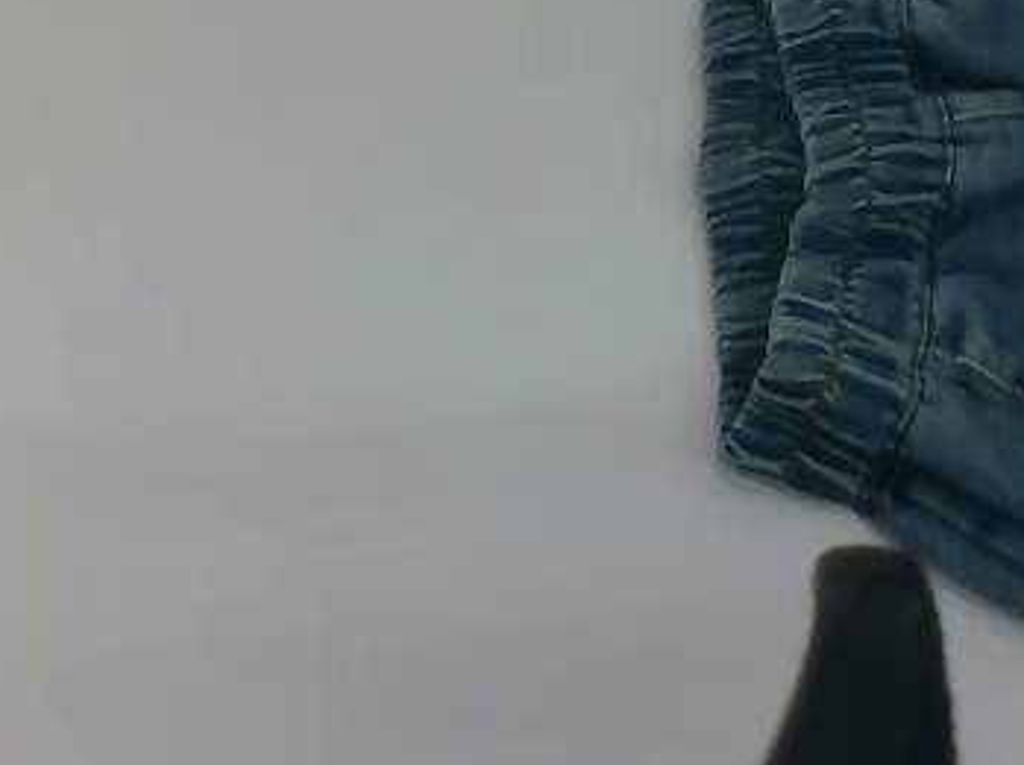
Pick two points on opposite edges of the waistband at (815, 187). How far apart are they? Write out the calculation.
Actual span ≈ 7.0 cm
Edges: (702, 188), (949, 186)
Span in pixels = sqrt((949 - 702)^2 + (188 - 186)^2) = 247 px
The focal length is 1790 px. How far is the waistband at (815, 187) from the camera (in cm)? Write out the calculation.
Distance = focal length * actual span / span in pixels = 1790 * 7.0 / 247 = 50.7 cm
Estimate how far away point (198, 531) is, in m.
0.453
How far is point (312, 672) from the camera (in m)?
0.433
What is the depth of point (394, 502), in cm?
46.0
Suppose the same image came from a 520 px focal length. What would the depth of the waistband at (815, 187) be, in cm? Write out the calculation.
Distance = focal length * actual span / span in pixels = 520 * 7.0 / 247 = 14.7 cm
